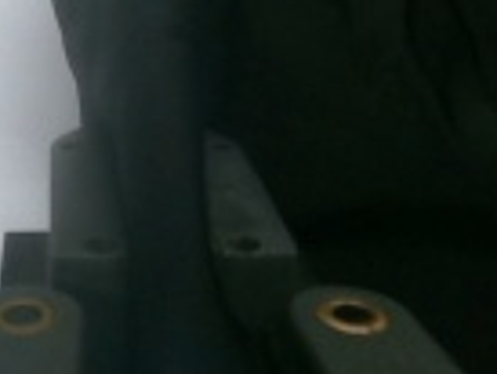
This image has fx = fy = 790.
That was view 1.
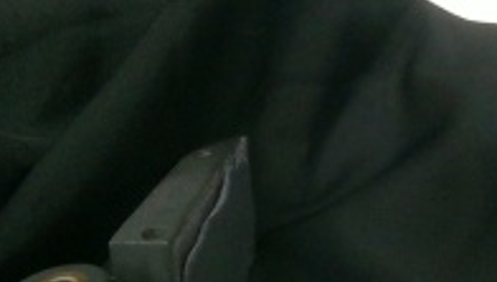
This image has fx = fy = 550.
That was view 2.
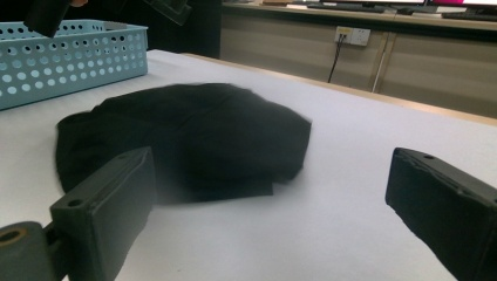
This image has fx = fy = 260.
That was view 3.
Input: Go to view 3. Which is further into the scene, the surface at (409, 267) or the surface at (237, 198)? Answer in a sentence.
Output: I'd go with the surface at (237, 198).
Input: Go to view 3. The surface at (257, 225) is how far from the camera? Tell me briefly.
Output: Looks like 7.4 inches.
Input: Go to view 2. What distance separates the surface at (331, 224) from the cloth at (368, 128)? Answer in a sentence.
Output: The distance is about 1.1 inches.
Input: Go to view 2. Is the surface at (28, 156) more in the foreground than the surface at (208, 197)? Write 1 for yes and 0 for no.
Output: 0
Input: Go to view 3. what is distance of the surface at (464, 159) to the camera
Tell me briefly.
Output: 10.8 inches.
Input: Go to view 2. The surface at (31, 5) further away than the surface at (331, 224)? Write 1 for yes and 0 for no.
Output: 1
